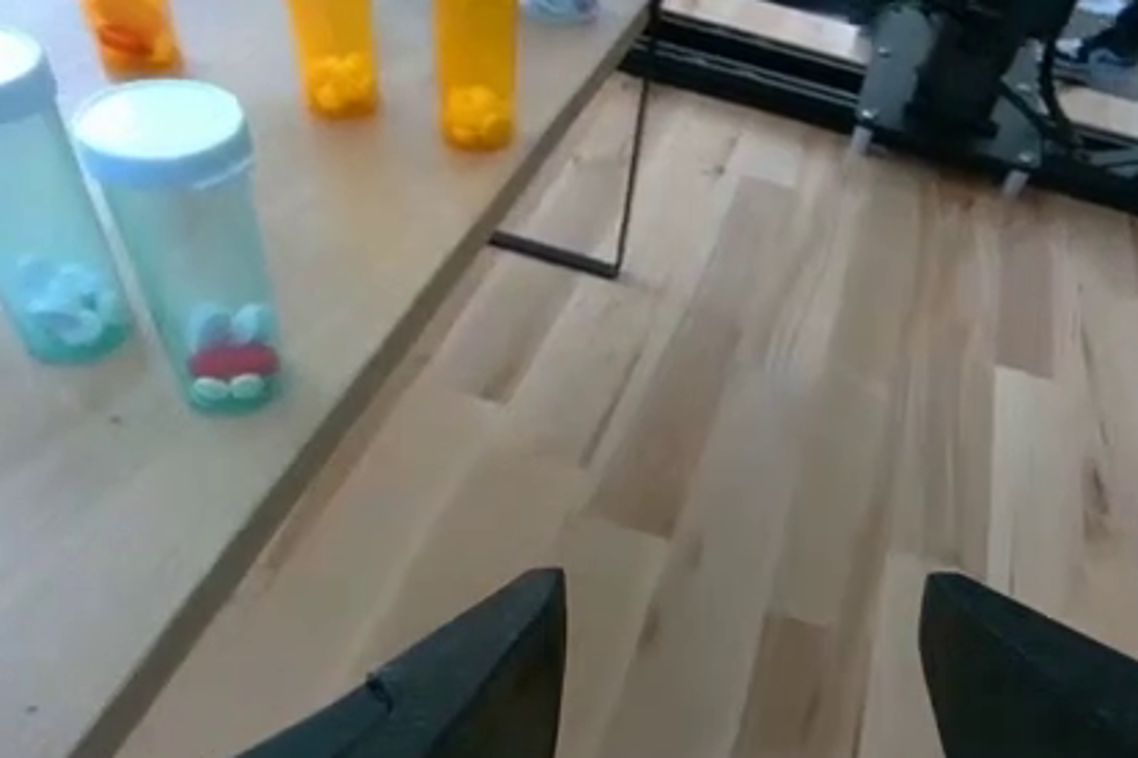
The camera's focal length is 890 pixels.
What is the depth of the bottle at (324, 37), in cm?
24.1
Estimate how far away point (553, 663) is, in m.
0.094
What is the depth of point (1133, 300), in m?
0.531
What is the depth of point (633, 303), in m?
0.462
